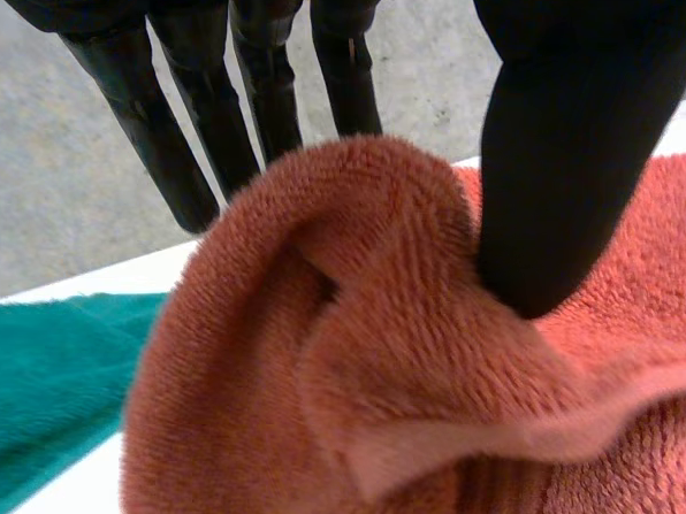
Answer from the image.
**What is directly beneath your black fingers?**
A fuzzy reddish-orange cloth is beneath them.

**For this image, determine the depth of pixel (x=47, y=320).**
23.1 centimetres

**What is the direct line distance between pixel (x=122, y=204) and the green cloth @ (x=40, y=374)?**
40.2 centimetres

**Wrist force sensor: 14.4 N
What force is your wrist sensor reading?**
My wrist force sensor reads 14.4 N.

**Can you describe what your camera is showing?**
My black, hand-like gripper is over a bunched-up, fuzzy reddish-orange cloth on a white surface, with a teal-green cloth at the left and a speckled grey surface beyond.

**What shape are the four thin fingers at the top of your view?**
They are long and narrow with rounded tips.

